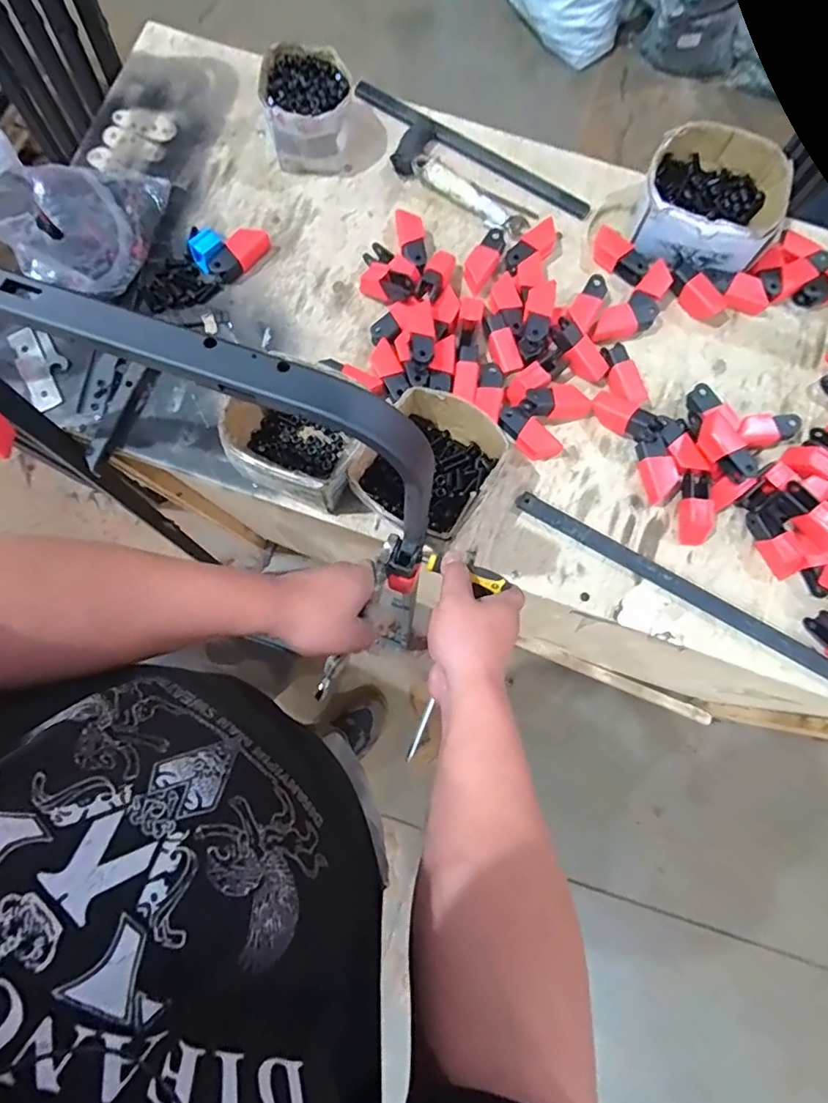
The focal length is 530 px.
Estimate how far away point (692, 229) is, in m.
0.675
